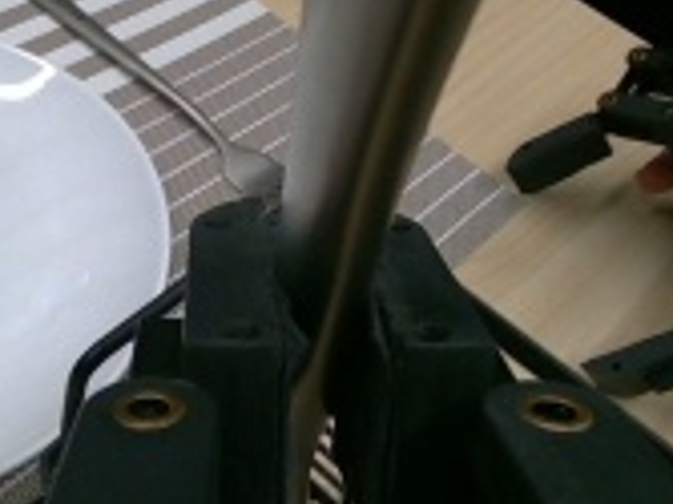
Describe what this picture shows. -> A black robotic gripper holds a metal object above a table set with a white plate, a metal utensil and a striped placemat, with other black mechanical parts visible at the right.
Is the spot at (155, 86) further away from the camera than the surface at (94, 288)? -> yes
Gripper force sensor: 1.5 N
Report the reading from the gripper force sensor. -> The gripper force sensor reads 1.5 N.
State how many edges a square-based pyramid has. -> Eight edges
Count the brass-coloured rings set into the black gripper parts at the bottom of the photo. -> There are two brass-coloured rings.
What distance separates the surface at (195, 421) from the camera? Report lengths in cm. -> 7 cm
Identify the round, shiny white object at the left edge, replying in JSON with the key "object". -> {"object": "plate"}
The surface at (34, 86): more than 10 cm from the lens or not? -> yes
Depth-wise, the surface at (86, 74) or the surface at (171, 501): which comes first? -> the surface at (171, 501)
